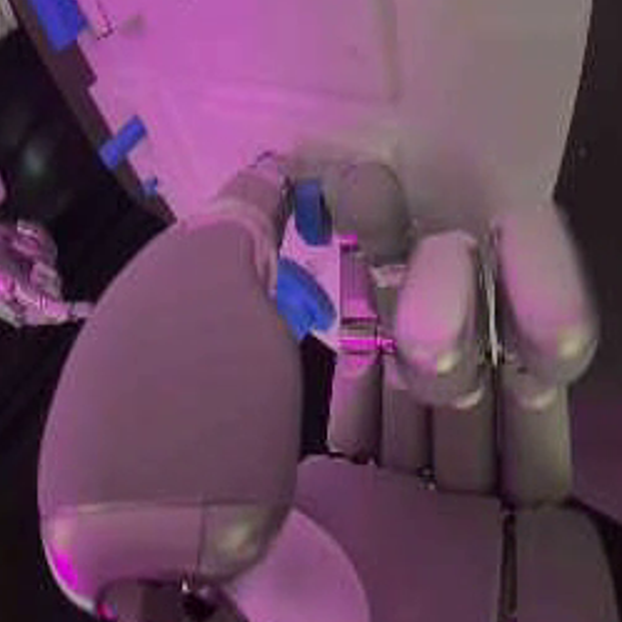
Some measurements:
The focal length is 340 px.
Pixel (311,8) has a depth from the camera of 8 centimetres.
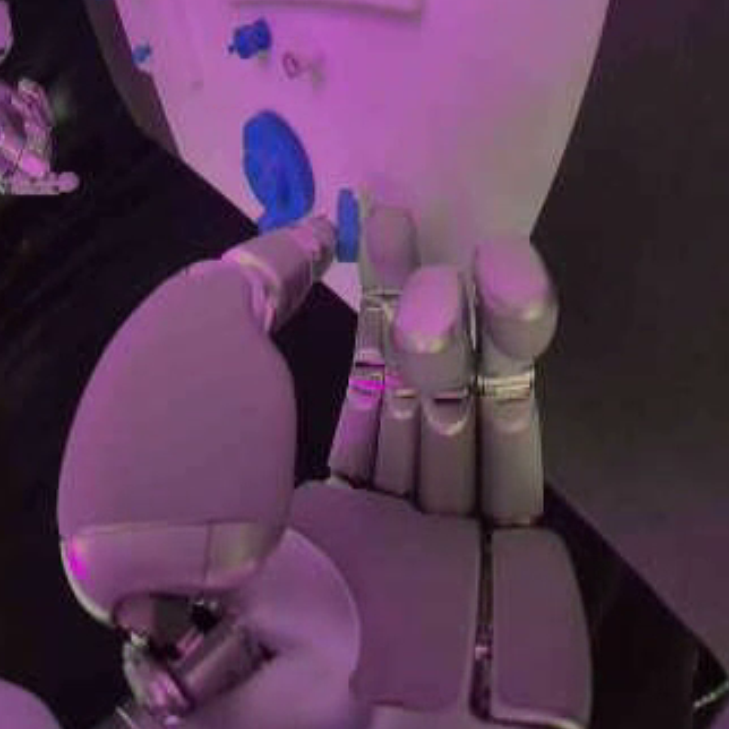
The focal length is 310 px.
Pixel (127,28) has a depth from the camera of 17 centimetres.
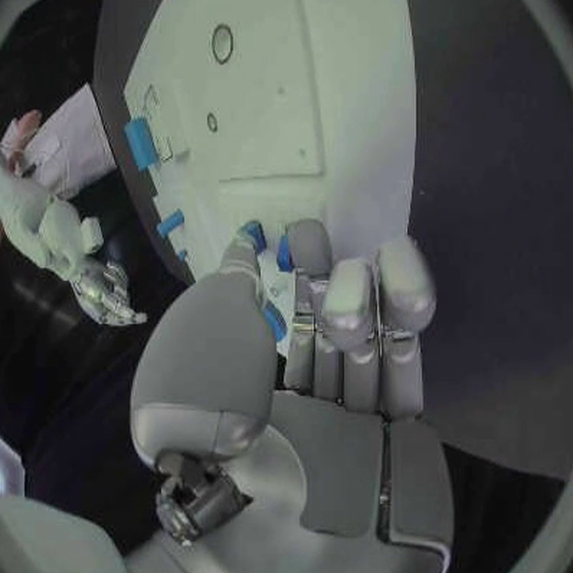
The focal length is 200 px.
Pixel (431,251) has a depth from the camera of 10 centimetres.
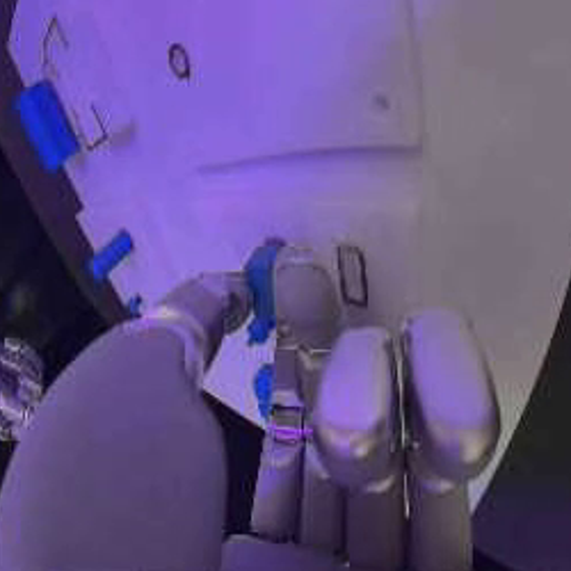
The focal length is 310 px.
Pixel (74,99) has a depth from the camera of 16 centimetres.
